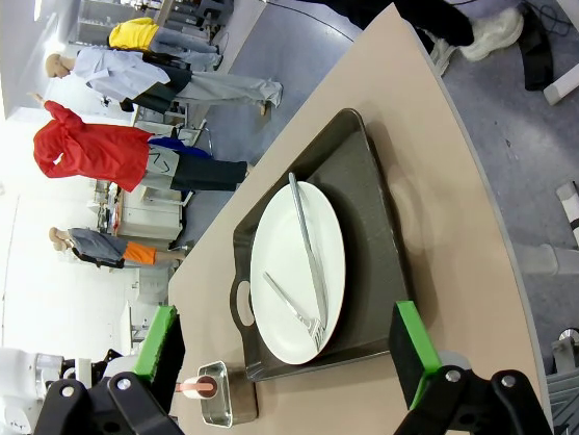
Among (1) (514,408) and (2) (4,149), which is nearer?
(1) (514,408)

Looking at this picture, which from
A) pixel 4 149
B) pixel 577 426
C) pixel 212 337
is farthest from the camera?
pixel 4 149

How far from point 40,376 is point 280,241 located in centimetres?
46.9

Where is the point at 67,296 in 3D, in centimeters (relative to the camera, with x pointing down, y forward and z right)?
(116.8, 486.3, -330.5)

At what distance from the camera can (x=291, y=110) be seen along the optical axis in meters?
2.391

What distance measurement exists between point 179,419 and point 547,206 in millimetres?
1331

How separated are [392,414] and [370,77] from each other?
407mm

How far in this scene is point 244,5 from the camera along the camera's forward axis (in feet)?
11.639

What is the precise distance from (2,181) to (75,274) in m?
1.880

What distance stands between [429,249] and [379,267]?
0.226 feet

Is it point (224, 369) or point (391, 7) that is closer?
point (391, 7)

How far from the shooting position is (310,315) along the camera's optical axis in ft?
1.626

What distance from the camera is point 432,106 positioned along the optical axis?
36.5 centimetres

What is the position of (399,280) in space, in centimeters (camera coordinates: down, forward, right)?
(6.5, 37.8, 11.4)

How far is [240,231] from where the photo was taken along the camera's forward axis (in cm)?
70.4

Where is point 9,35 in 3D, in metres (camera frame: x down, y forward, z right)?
(-2.102, 3.154, -3.266)

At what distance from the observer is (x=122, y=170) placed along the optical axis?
243.5cm

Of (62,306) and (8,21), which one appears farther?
(62,306)

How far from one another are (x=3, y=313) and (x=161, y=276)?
2.602 m

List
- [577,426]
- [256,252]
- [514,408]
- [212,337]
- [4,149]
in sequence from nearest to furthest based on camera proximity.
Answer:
[514,408], [577,426], [256,252], [212,337], [4,149]

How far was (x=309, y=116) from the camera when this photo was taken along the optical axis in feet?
1.901

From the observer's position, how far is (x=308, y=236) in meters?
0.508

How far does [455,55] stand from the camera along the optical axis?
1.281 metres
